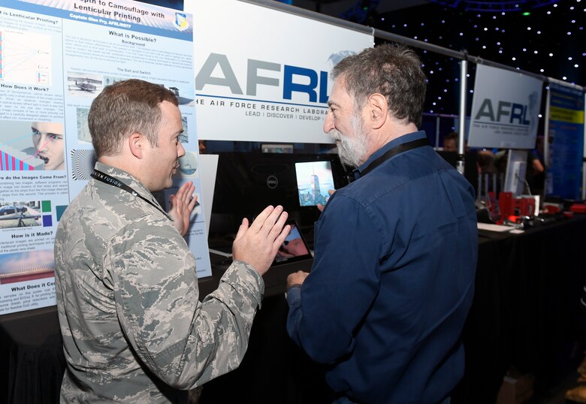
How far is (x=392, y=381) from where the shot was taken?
3.86 ft

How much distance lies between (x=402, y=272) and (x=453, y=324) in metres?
0.29

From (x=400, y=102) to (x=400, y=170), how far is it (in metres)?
0.20

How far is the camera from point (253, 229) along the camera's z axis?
4.00 feet

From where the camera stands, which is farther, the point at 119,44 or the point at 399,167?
the point at 119,44

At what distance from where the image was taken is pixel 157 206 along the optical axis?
3.51ft

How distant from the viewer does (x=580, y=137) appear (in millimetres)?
4965

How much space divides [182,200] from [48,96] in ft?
1.88

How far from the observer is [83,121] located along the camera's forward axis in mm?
1520

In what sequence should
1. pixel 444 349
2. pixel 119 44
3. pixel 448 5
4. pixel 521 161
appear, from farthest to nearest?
pixel 448 5 > pixel 521 161 > pixel 119 44 > pixel 444 349

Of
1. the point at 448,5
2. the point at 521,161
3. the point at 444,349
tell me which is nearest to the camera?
the point at 444,349

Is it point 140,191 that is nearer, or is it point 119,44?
point 140,191

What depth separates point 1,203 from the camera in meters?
1.36

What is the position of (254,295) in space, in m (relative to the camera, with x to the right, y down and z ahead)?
(-0.10, 0.23, 1.11)

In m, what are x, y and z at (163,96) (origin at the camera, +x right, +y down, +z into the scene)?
(-0.32, -0.26, 1.10)

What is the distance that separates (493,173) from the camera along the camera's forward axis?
3703 mm

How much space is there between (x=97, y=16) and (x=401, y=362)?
149 cm

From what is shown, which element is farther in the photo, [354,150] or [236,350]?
[354,150]

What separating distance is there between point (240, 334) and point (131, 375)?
270 millimetres

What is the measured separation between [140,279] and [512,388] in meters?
2.80

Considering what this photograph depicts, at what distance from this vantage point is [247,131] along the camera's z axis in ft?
7.09

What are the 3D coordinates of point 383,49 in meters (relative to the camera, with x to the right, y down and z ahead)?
(0.26, -0.43, 1.26)

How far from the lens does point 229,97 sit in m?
2.10
